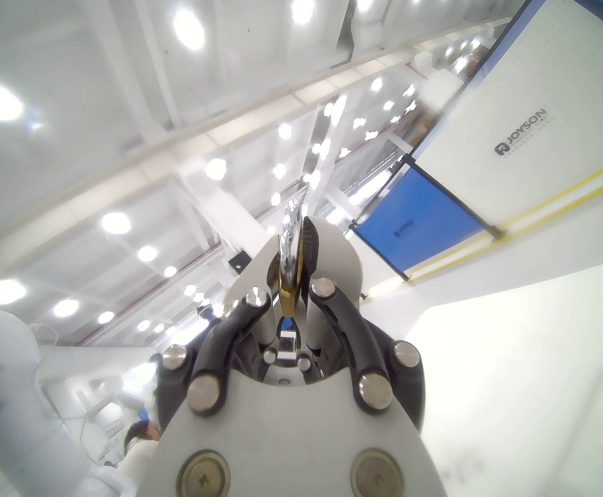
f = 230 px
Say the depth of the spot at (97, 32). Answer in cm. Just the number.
143.4
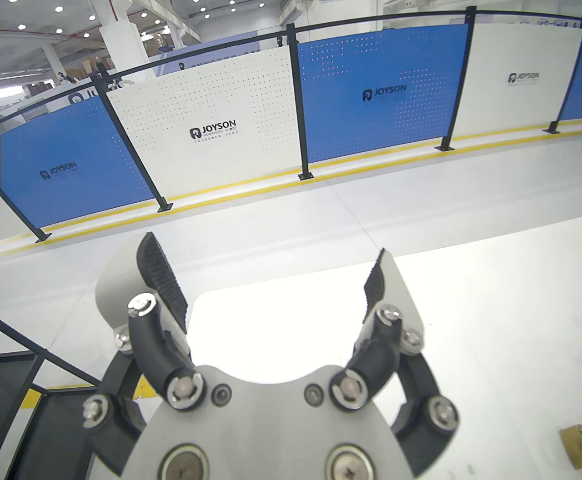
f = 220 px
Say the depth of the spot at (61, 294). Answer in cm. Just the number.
150.5
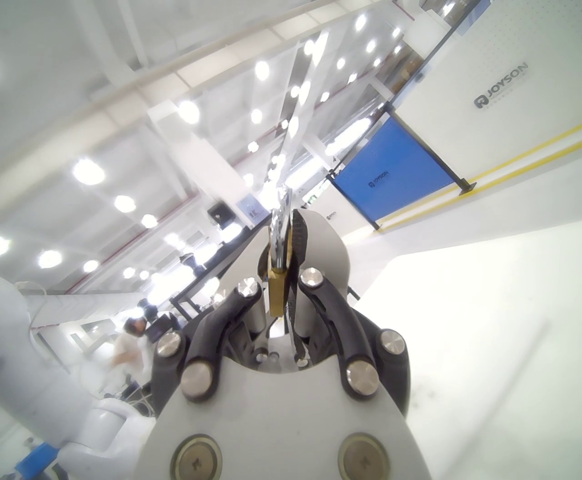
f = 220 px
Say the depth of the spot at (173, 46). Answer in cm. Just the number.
211.6
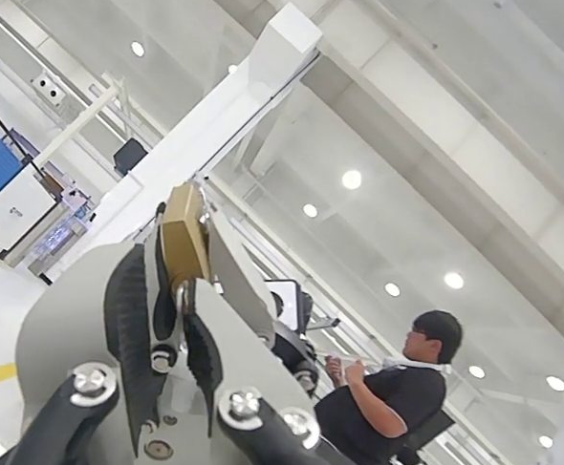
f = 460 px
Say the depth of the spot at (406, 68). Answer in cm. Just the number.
432.8
